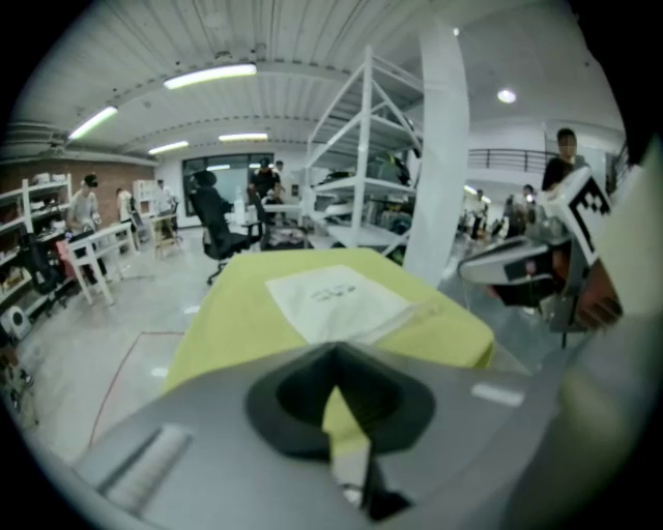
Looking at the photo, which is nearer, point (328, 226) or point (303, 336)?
point (303, 336)

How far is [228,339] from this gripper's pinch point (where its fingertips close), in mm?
231

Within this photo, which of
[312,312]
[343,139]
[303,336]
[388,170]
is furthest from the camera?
[343,139]

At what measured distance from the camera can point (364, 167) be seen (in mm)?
801

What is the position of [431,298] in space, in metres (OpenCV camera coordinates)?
(0.265, 0.091, 0.374)

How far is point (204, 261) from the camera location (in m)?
2.064

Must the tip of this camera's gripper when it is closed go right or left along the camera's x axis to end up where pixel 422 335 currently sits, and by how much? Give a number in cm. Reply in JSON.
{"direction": "right", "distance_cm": 16.2}

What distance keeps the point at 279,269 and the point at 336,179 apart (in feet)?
5.647

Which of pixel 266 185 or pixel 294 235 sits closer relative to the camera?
pixel 294 235

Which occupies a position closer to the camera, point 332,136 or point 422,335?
point 422,335

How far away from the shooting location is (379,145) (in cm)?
118.2

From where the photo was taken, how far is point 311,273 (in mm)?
444

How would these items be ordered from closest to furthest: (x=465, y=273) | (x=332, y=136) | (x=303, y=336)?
(x=465, y=273), (x=303, y=336), (x=332, y=136)

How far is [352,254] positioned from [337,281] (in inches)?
10.21

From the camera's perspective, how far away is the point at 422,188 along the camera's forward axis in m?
0.897

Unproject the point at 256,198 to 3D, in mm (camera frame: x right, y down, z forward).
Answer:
(-664, -579, 1199)

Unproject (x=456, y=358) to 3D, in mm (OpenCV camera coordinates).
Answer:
(215, 164, 205)

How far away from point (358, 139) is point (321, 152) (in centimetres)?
54.2

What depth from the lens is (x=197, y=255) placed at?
2.271 metres

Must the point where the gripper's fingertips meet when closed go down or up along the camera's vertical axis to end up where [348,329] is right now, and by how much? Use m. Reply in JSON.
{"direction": "down", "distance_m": 0.054}

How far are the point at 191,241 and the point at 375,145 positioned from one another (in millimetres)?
4313

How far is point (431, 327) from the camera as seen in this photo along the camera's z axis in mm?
279

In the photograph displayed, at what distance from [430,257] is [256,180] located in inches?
113.69

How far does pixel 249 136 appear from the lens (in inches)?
115.94

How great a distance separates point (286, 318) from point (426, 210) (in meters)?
1.038

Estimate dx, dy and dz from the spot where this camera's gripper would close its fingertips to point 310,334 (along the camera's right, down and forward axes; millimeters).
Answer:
(-47, 64, 136)

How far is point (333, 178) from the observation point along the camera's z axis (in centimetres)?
182.1
